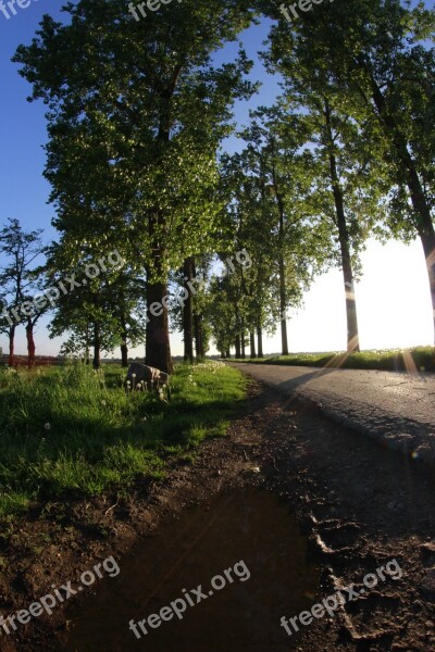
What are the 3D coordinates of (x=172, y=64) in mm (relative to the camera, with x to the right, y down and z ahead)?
(-1591, -9219, 14992)

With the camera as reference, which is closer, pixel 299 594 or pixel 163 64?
pixel 299 594

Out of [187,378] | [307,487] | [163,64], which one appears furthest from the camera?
[163,64]

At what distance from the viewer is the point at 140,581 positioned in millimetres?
3309

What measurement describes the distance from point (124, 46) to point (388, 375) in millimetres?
13443

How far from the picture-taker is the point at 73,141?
13.4 m

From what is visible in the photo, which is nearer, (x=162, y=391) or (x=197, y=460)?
(x=197, y=460)

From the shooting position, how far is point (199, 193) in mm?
14688

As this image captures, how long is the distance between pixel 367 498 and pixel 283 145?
25.3 meters

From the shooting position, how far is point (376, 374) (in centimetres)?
1258

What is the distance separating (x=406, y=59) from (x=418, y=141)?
3082 millimetres

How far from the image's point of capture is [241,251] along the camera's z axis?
1443 inches

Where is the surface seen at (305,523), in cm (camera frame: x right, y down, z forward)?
(79, 177, 382)

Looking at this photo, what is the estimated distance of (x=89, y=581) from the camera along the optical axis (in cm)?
337

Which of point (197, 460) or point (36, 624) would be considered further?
point (197, 460)

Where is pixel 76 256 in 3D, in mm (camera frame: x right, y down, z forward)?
(-4964, -2434, 14992)

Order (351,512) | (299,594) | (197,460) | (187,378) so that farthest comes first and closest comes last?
1. (187,378)
2. (197,460)
3. (351,512)
4. (299,594)

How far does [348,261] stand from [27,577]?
906 inches

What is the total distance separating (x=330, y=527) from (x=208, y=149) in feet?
46.0

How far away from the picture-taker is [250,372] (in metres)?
19.3

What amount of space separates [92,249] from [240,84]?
872cm

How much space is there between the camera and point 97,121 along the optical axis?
13.2 meters

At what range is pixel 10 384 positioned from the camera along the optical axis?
9422 millimetres
